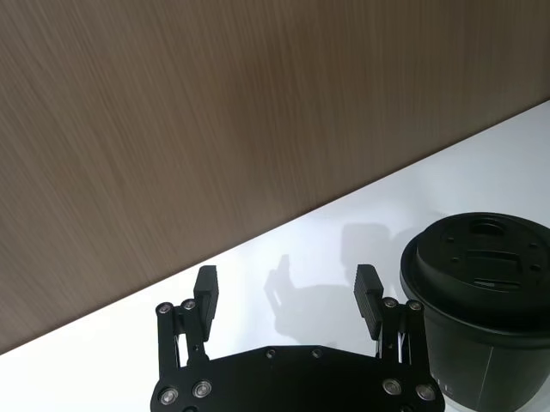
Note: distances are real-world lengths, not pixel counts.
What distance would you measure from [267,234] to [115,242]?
17.0cm

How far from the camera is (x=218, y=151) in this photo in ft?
1.186

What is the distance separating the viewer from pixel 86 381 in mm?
291

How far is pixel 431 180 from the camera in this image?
444 millimetres

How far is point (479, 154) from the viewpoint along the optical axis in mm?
477

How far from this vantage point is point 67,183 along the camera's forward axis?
1.008 ft

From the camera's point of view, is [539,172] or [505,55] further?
[505,55]

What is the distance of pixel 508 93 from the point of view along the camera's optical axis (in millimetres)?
537

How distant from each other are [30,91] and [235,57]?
17.8 cm

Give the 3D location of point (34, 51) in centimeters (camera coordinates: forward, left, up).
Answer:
(26.2, 18.7, 12.3)

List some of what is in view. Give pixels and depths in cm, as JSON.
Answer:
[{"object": "cup", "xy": [485, 301], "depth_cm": 14.9}]

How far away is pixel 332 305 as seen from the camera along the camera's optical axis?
30.3 centimetres

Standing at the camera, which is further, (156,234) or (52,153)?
(156,234)

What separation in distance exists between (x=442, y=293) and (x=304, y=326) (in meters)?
0.153

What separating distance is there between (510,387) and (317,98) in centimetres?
31.7

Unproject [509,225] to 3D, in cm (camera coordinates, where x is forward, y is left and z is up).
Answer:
(18.7, -13.1, -1.0)

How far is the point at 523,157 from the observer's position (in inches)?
17.63

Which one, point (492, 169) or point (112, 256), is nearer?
point (112, 256)
